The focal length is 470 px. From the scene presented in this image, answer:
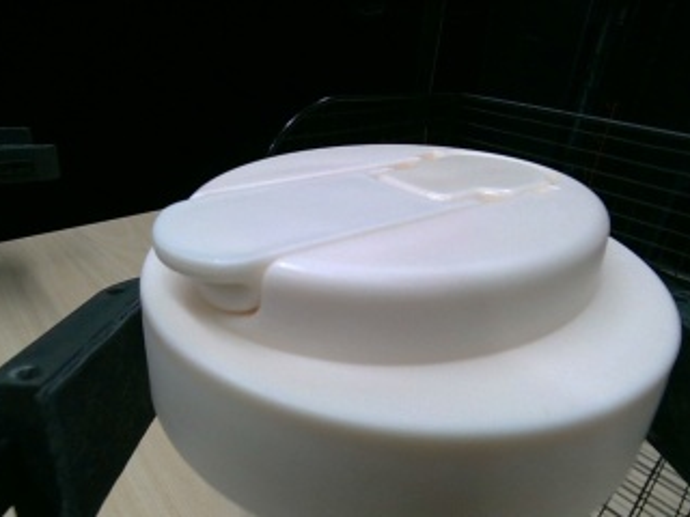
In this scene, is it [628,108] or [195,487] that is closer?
[195,487]

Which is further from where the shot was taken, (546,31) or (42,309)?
(546,31)

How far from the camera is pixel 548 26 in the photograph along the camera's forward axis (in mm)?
1442

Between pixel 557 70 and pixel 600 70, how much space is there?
0.574 ft

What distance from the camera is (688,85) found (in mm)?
1356

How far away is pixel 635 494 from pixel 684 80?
152.5 cm

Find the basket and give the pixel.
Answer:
[581, 162]

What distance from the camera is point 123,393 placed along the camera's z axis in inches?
2.92

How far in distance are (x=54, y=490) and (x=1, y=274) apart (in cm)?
41.8

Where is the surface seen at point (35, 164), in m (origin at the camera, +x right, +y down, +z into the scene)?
(-0.219, -0.066, 0.326)

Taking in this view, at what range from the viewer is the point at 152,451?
0.249 metres

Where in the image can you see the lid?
(399, 283)

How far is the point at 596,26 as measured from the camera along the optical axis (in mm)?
1407

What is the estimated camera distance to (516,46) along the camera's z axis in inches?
60.04

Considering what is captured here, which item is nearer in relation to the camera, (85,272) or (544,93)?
(85,272)

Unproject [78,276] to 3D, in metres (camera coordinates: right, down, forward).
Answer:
(-0.229, 0.016, 0.398)

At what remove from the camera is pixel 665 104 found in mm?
1413

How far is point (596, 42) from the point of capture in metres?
1.437

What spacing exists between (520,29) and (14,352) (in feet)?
5.363
